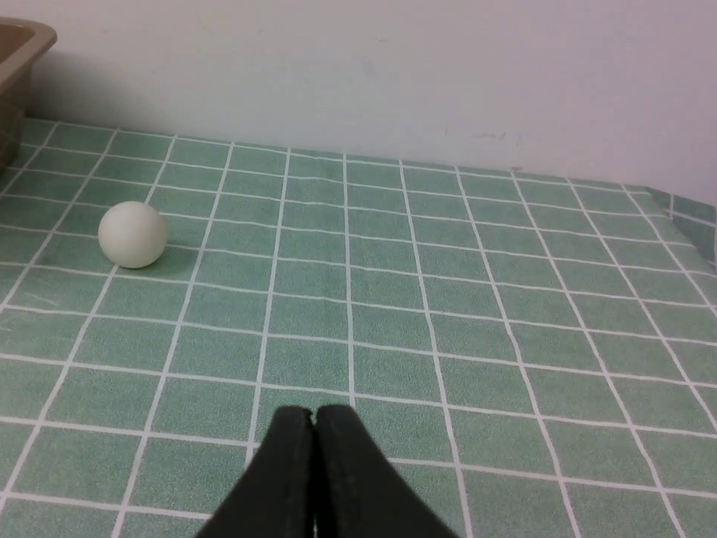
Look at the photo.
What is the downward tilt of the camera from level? 33 deg
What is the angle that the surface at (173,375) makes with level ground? 0 deg
